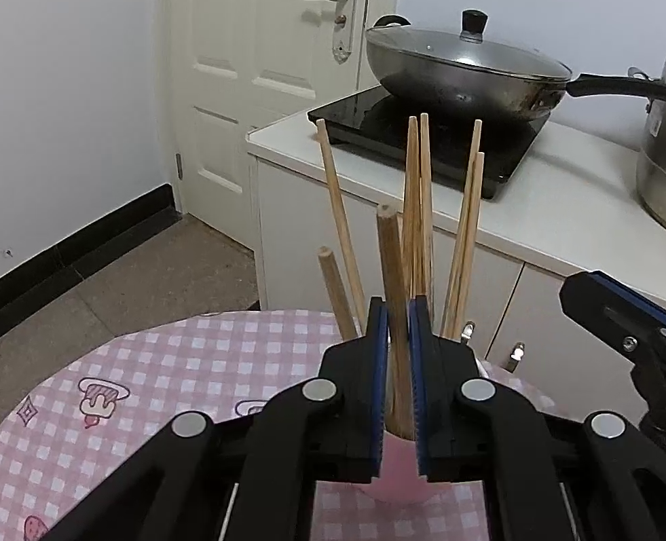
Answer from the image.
Q: Tell me how far into the scene the white door at pixel (286, 9) sits, measured from the camera.
A: Maybe 941 mm.
Q: Give me the depth of the pink checked tablecloth at pixel (157, 383).
A: About 336 mm.
Q: Let me know the depth of pixel (82, 125).
A: Its depth is about 1241 mm.
Q: Does the pink cup at pixel (398, 484) appear closer to the camera than the white counter at pixel (565, 199) in this picture?
A: yes
Q: Estimate how far from the lens the lidded wok at pixel (463, 70) is.
A: Close to 434 mm.
Q: Give me the depth of pixel (220, 240).
A: The depth is 1619 mm.
